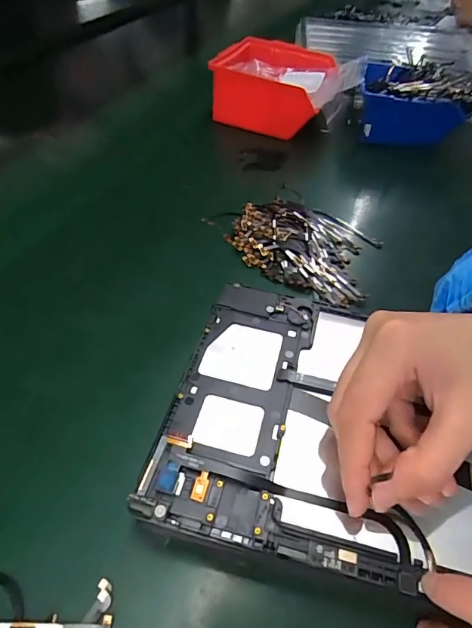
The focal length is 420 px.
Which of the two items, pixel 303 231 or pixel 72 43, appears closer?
pixel 303 231

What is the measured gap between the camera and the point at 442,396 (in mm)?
182

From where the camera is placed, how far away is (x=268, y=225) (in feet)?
1.198

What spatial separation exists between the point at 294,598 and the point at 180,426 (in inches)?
3.75

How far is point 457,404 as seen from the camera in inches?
7.07

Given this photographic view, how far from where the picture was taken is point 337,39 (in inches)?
23.16

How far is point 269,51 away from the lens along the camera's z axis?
50.4 centimetres

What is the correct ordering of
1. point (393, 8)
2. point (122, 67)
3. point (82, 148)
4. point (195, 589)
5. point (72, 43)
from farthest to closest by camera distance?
point (122, 67)
point (82, 148)
point (72, 43)
point (393, 8)
point (195, 589)

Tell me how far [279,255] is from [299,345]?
10.9 cm

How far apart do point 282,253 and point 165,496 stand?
209 millimetres

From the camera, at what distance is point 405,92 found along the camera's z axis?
0.437m

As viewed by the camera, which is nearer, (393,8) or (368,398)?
(368,398)

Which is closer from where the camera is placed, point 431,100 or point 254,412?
point 254,412

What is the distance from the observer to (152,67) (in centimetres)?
128.9

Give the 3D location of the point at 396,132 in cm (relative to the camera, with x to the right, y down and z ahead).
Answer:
(18.3, -20.7, 46.1)

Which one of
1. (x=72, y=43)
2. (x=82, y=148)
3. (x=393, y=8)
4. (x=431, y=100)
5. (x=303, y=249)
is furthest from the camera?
(x=82, y=148)

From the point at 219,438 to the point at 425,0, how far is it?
986 millimetres

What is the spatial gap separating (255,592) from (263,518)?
42mm

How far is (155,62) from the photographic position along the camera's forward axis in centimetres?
127.6

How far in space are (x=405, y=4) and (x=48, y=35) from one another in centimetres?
73.2

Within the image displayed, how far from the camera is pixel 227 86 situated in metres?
0.446

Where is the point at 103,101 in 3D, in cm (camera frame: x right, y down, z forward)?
(-41.8, -67.9, 133.2)

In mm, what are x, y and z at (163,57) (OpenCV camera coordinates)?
(-218, -785, 1263)
